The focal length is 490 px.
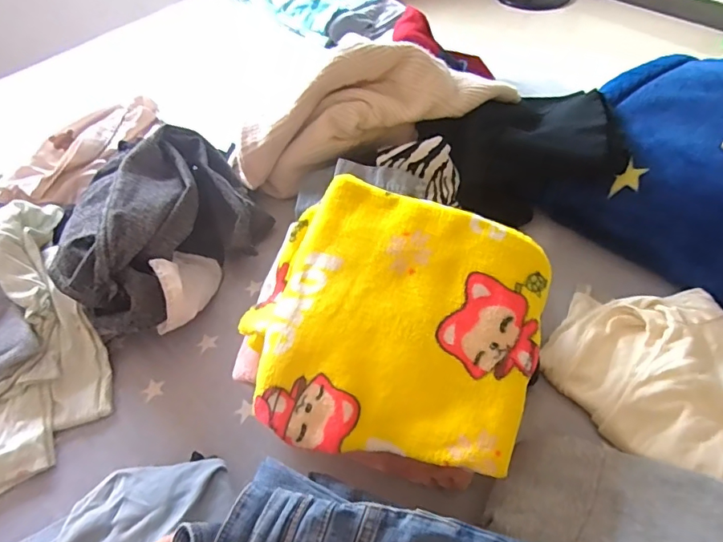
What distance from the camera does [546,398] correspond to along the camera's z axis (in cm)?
61.8

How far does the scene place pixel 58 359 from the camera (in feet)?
2.192

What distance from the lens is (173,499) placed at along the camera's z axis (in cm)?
51.5

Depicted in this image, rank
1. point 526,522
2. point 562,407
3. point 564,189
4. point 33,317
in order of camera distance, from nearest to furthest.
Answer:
point 526,522 → point 562,407 → point 33,317 → point 564,189

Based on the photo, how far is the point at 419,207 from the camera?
1.800 feet

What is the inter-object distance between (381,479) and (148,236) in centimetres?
43.5

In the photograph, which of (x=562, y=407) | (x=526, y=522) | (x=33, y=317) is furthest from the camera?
(x=33, y=317)

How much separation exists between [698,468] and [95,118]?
116.5cm

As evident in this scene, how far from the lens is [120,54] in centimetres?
141.7

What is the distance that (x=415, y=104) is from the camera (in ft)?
2.462

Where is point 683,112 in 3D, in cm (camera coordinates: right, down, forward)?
(47.8, -23.5, 71.4)

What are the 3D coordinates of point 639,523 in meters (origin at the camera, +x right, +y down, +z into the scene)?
(0.252, 0.229, 0.435)

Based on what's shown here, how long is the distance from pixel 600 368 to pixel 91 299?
0.660 m

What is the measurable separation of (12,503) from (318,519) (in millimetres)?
419

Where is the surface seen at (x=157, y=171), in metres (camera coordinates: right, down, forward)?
(-0.308, -0.151, 0.749)

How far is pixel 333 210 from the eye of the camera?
570 millimetres

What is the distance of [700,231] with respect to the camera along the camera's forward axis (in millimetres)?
645

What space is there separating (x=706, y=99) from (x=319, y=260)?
2.163 ft

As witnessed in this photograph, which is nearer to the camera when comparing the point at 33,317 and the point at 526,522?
the point at 526,522

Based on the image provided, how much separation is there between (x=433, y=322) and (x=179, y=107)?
1399 mm

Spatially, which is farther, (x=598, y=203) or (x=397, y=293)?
(x=598, y=203)

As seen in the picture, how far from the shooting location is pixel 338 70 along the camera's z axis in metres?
0.742

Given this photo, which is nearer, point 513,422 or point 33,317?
point 513,422
